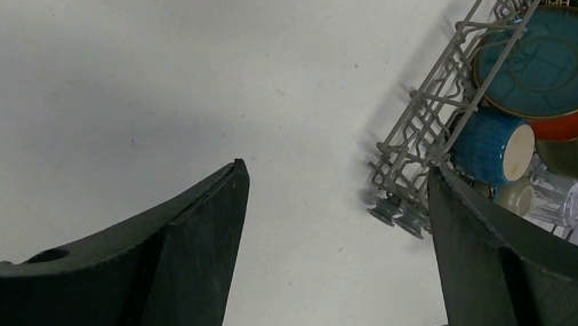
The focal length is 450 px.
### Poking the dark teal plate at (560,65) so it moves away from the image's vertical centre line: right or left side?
Left.

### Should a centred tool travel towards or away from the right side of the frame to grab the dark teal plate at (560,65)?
Towards.

